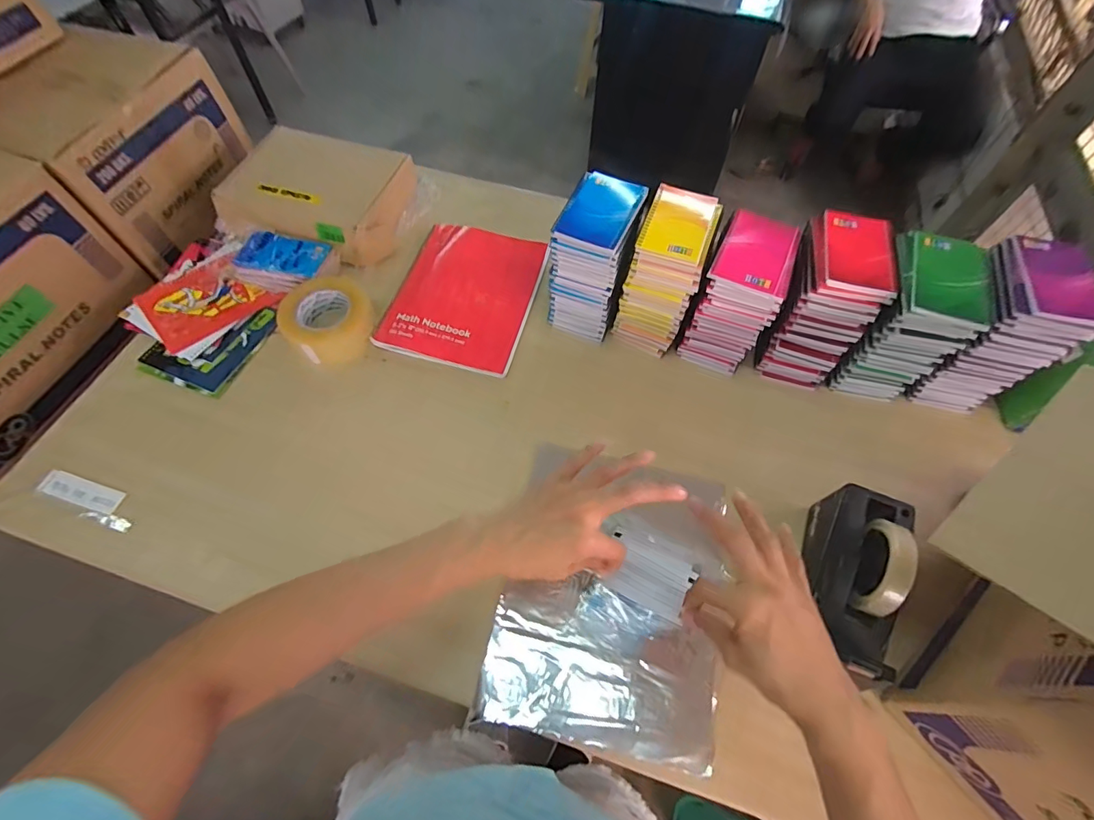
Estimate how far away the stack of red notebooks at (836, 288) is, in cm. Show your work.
Edges: (867, 217), (805, 387)
True size ~ 26.6 cm
Size in the image = sqrt((867 - 805)**2 + (387 - 217)**2) = 181 px
Focal length ~ 470 px
Distance from the camera = focal length * true size / size in the image = 470 * 26.6 / 181 = 69.1 cm
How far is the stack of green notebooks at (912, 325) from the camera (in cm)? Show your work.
Edges: (963, 241), (887, 399)
True size ~ 24.7 cm
Size in the image = sqrt((963 - 887)**2 + (399 - 241)**2) = 175 px
Distance from the camera = focal length * true size / size in the image = 470 * 24.7 / 175 = 66.3 cm
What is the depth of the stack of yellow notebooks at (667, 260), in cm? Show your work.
Edges: (689, 190), (638, 348)
True size ~ 25.1 cm
Size in the image = sqrt((689 - 638)**2 + (348 - 190)**2) = 166 px
Distance from the camera = focal length * true size / size in the image = 470 * 25.1 / 166 = 71.1 cm
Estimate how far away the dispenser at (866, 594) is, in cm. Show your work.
Edges: (885, 495), (848, 668)
True size ~ 20.4 cm
Size in the image = sqrt((885 - 848)**2 + (668 - 495)**2) = 177 px
Distance from the camera = focal length * true size / size in the image = 470 * 20.4 / 177 = 54.2 cm
